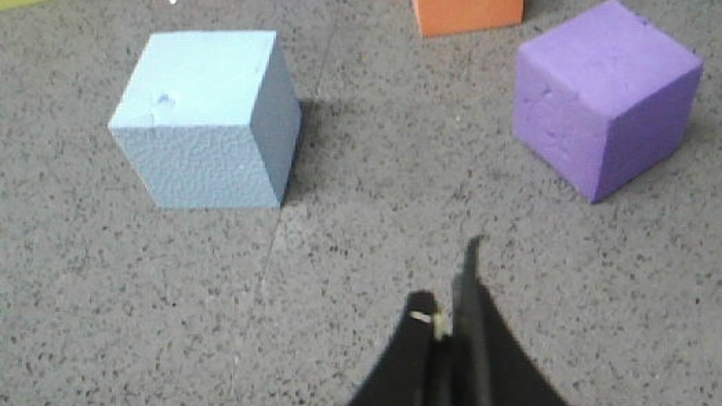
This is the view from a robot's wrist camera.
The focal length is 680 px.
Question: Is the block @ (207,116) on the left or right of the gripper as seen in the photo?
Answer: left

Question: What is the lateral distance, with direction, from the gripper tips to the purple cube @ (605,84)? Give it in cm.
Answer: right: 6.6 cm

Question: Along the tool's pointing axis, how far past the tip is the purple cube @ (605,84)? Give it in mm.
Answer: 180 mm

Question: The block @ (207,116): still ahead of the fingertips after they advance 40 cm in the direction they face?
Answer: no

